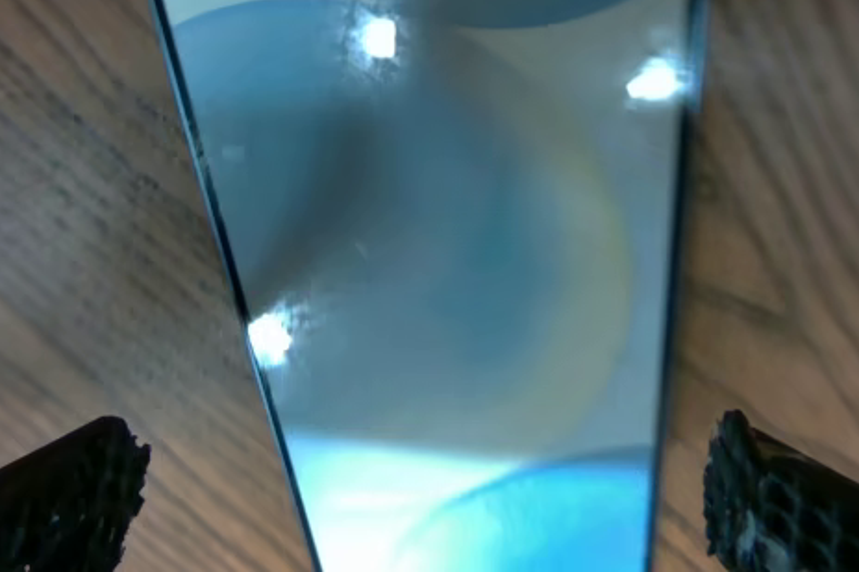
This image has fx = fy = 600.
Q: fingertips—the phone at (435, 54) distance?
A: Around 6.1 cm.
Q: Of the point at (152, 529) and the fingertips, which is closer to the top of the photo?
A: The fingertips.
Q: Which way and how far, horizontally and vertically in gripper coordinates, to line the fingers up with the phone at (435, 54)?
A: Right 0.2 cm, then up 5.8 cm.
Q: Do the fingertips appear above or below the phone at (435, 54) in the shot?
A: Below.
